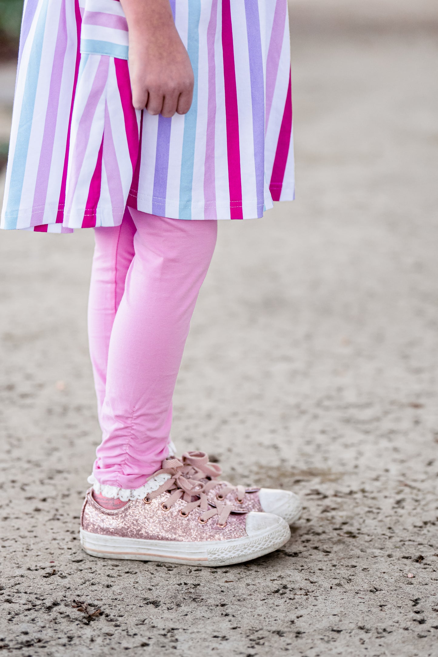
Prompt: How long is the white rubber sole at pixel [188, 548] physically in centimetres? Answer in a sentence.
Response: Lengthwise, the white rubber sole at pixel [188, 548] comes in at around 20.1 cm.

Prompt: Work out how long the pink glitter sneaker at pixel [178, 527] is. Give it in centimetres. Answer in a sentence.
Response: A ruler laid along the pink glitter sneaker at pixel [178, 527] would read about 20.6 cm.

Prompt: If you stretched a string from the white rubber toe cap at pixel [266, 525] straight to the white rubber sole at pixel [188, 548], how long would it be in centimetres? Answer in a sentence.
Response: The direct distance between the white rubber toe cap at pixel [266, 525] and the white rubber sole at pixel [188, 548] works out to 8.1 cm.

